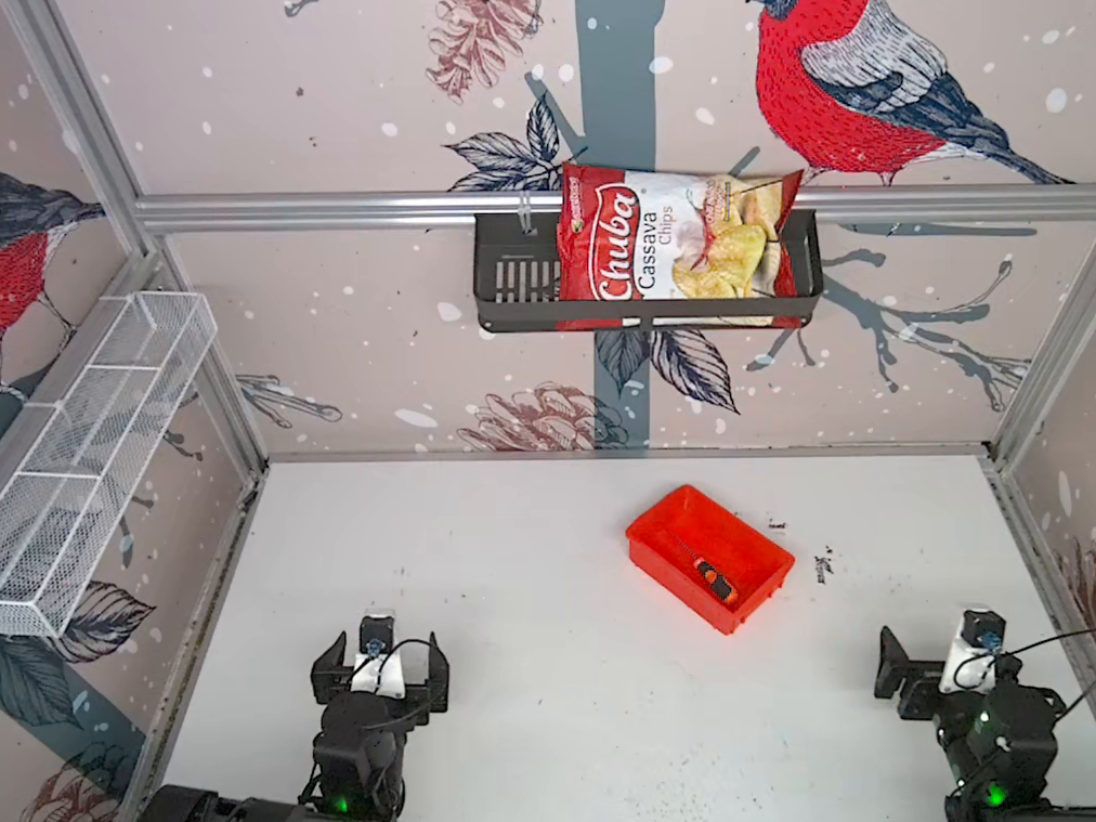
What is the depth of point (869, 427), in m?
1.258
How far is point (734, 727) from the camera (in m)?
0.945
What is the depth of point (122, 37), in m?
0.810
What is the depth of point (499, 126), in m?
0.908
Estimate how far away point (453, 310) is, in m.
1.092
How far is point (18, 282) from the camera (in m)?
0.790
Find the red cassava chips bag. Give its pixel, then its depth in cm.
(628, 233), 89.0 cm
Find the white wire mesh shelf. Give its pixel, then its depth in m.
(24, 572), 0.707 m
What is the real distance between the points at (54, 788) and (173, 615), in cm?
30.6
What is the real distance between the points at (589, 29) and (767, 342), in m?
0.483
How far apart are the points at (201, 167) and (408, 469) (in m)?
0.482
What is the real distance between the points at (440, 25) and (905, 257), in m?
0.632
